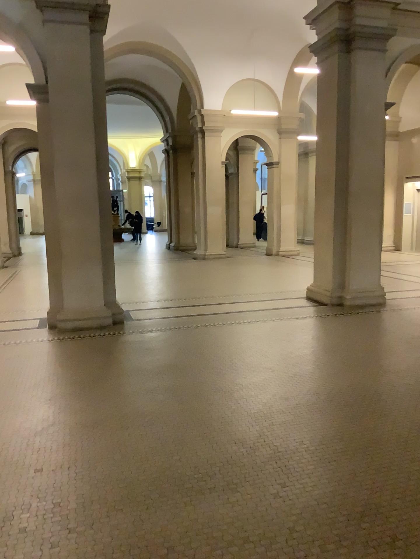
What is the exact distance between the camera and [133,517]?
2.34 m

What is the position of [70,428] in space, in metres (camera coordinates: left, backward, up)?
(1.00, -3.33, -1.11)

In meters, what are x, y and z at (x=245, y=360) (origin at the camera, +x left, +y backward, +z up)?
(-0.37, -4.73, -0.89)

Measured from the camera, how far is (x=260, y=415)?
348 cm

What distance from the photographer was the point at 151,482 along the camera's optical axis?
2641mm

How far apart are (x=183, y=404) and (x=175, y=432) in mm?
481

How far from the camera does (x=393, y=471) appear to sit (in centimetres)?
270

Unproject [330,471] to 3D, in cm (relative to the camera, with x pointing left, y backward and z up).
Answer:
(-71, -271, -116)

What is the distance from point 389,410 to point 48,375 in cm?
302

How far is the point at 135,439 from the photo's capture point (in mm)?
3154

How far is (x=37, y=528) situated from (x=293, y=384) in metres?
2.40

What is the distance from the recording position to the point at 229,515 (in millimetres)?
2342

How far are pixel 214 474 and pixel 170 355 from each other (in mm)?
2258

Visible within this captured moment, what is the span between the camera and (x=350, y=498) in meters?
2.47

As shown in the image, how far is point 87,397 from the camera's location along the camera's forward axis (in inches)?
152

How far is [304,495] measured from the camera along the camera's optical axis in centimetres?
249
